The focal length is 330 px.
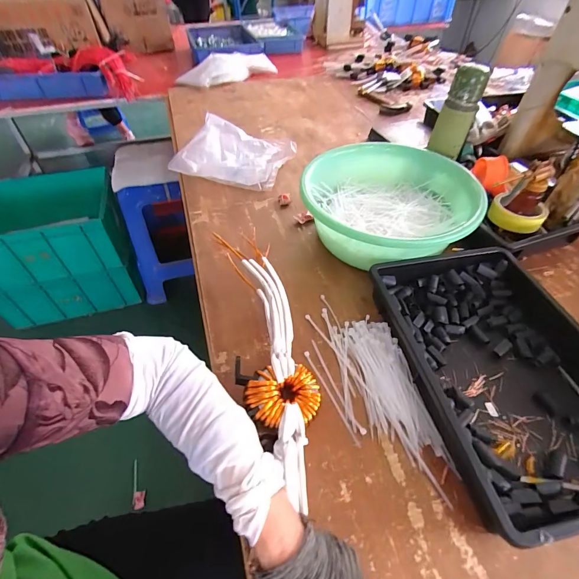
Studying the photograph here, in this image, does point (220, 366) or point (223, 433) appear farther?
point (220, 366)

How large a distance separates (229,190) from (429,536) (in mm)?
717

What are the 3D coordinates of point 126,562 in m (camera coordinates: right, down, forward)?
(-0.235, 0.393, 0.477)

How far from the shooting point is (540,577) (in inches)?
12.83

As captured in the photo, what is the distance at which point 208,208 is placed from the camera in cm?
71.7

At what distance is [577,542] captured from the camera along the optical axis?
34.3cm

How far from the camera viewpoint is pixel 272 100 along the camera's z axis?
44.83 inches

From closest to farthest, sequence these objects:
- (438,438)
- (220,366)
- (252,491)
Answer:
1. (252,491)
2. (438,438)
3. (220,366)

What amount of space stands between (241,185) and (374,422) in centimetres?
58.6

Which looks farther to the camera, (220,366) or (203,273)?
(203,273)

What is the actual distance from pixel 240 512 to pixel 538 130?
102.8cm

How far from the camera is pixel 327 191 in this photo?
66.4cm

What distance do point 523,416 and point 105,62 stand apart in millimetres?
1459

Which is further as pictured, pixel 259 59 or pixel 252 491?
pixel 259 59

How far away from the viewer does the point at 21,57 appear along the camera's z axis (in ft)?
4.21

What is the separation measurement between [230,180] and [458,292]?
0.54m

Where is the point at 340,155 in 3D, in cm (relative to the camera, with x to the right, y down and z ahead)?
(10.3, -27.1, 66.9)

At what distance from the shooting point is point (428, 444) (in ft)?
1.33

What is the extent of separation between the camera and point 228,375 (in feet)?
1.55

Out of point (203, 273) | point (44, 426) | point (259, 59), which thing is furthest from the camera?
point (259, 59)

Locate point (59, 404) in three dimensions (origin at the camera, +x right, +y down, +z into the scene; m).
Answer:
(-0.176, 0.088, 0.253)

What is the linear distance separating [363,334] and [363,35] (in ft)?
5.07

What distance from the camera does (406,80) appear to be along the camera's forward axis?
117.9 centimetres
